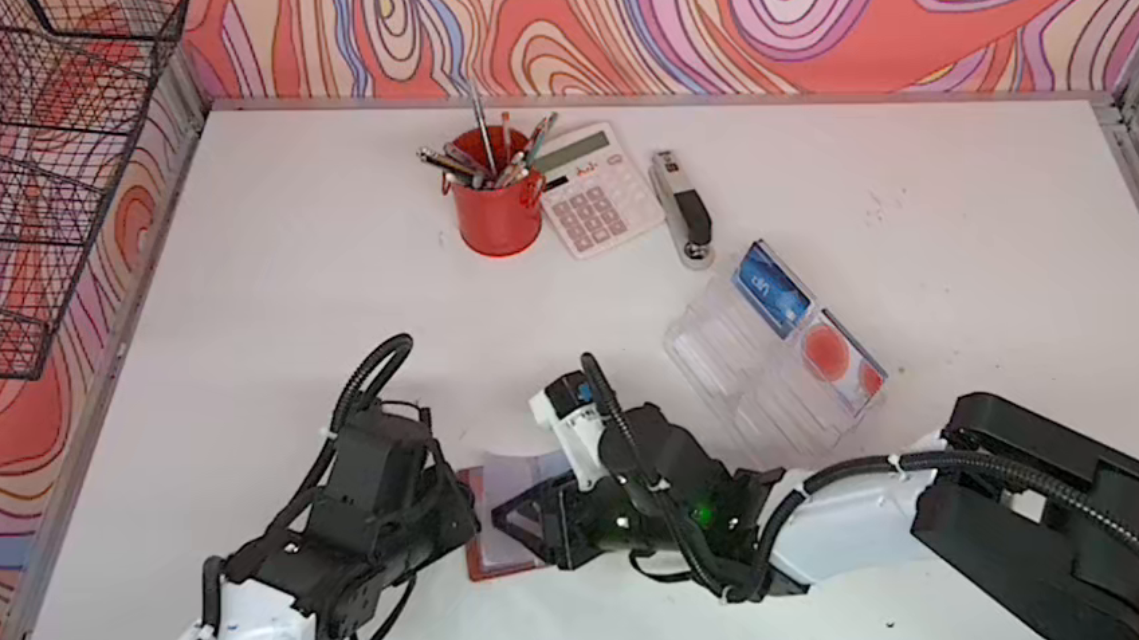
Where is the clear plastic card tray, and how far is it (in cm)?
(788, 373), 92.6 cm
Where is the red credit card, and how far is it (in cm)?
(831, 352), 90.2 cm
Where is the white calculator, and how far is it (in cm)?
(607, 204), 111.4 cm
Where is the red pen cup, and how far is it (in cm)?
(495, 184), 98.9 cm
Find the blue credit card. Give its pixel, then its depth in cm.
(765, 282), 95.4 cm
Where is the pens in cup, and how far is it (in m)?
(493, 165), 1.056 m
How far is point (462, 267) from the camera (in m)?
1.099
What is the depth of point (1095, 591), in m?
0.487
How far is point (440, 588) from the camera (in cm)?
85.8
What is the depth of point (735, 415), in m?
0.953
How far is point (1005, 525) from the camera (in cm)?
50.6
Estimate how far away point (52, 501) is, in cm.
95.6
